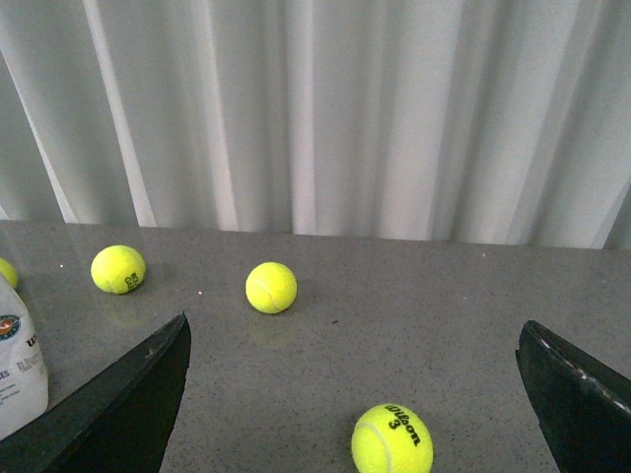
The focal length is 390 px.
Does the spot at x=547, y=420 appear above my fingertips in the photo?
No.
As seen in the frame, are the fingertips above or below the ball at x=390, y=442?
Above.
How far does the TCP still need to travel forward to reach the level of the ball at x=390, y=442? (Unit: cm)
About 10.6 cm.
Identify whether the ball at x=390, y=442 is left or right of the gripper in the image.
Right!
